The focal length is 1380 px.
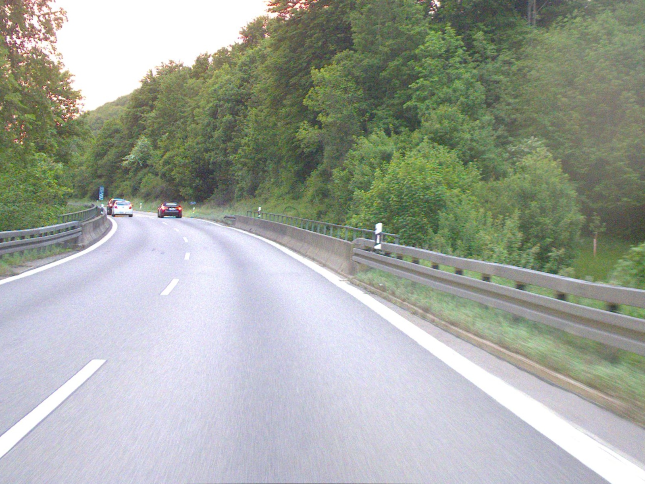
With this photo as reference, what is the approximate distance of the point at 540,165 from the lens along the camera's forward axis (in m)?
72.9

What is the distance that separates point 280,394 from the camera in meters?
12.2

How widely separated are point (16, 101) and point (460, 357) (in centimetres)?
4709

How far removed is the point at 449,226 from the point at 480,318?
49.1 m

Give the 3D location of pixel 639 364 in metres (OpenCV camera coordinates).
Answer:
(2.91, 1.12, 12.73)

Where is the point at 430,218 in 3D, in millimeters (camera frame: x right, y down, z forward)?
(5147, -1139, 65920)

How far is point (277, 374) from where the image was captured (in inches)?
545

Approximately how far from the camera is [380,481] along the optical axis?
8173 mm

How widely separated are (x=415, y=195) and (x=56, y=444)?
5728 cm

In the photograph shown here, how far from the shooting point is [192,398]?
1180cm

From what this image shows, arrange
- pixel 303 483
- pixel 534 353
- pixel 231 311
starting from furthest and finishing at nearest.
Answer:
pixel 231 311 > pixel 534 353 > pixel 303 483

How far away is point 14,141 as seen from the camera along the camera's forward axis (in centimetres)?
5827

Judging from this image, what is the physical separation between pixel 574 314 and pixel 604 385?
2271 mm

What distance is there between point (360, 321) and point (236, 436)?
1090 centimetres

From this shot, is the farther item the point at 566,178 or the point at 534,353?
the point at 566,178

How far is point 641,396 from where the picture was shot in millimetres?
11042

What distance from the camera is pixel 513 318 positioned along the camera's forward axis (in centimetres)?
1787

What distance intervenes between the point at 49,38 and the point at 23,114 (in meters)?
3.50

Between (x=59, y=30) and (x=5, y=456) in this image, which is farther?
(x=59, y=30)

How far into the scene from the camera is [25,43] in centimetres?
6035

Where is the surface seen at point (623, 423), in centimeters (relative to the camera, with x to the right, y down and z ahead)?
(231, 138, 1065)

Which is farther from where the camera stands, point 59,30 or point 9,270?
point 59,30

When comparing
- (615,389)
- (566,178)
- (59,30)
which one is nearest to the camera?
(615,389)
